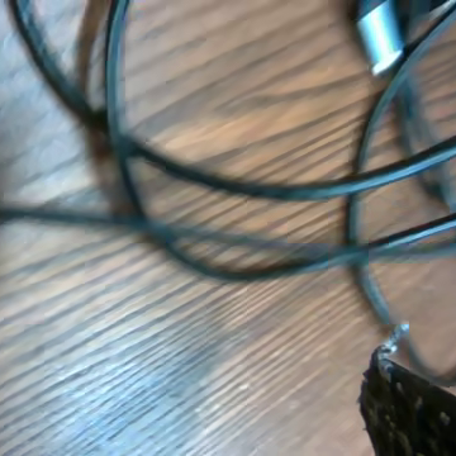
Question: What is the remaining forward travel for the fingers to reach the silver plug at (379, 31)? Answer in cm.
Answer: 10.0 cm

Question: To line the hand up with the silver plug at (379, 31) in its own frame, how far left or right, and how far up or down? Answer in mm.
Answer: 80 mm to the right; 72 mm up

